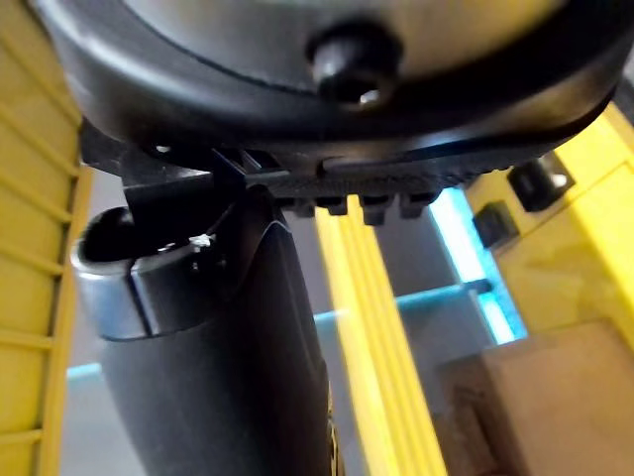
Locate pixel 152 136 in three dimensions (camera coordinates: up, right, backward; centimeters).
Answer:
(2.1, -3.4, -6.0)

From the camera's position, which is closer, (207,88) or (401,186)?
(207,88)

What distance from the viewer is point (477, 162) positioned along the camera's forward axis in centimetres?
6.9

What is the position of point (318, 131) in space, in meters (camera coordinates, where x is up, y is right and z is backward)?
(0.020, -0.001, -0.055)

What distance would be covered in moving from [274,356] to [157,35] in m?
0.063

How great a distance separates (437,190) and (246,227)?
54mm

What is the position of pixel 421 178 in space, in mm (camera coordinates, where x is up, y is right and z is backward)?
(16, 24, -75)

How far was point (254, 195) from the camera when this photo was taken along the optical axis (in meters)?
0.066

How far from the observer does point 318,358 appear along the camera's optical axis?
0.091m

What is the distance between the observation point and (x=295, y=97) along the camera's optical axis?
2.04 inches

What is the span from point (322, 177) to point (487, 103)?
36mm

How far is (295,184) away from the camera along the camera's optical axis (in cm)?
7.6

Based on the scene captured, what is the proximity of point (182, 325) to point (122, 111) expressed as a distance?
0.041m

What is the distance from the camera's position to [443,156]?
65 mm

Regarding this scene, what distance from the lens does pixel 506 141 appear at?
0.062 m

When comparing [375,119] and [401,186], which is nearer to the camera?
[375,119]

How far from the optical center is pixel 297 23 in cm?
4.7

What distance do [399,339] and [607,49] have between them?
276mm

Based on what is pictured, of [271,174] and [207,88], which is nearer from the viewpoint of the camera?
[207,88]

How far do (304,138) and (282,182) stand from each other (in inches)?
0.82

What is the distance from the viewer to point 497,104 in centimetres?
5.5
